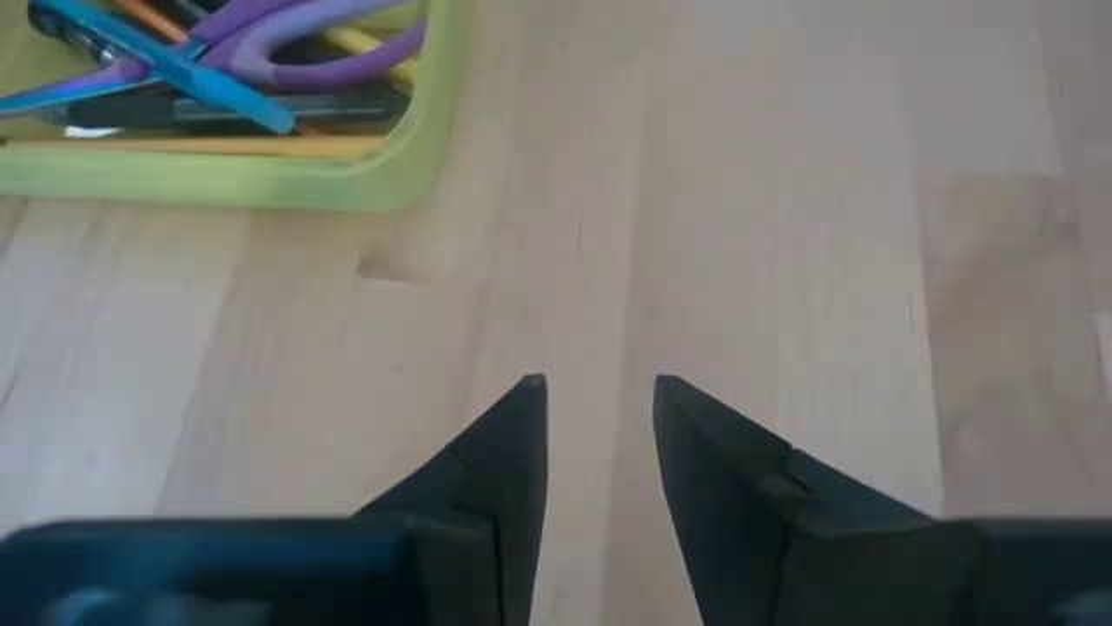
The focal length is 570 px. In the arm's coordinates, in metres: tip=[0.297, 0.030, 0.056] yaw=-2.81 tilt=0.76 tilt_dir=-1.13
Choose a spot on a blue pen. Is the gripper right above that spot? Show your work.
Blue pen: pixel (165, 68)
Going straight down, the gripper lands at: (612, 459)
Offset right in the image ~ -0.156 m
Offset up in the image ~ 0.134 m
Image right, in the arm's axes = (cos(yaw), sin(yaw)) = (cos(-2.81), sin(-2.81)) = (-0.946, -0.326)
Image up, in the arm's axes = (-sin(yaw), cos(yaw)) = (0.326, -0.946)
Move = offset right * image right + offset up * image up = -0.156 * (-0.946, -0.326) + 0.134 * (0.326, -0.946) = (0.191, -0.076) m
Target = tip + move = (0.297, 0.030) + (0.191, -0.076) = (0.488, -0.046) m
Distance to move = sqrt(0.191**2 + (-0.076)**2) = 0.206 m
Lined up (within 0.02 m)? 0.206 >= 0.02, so no
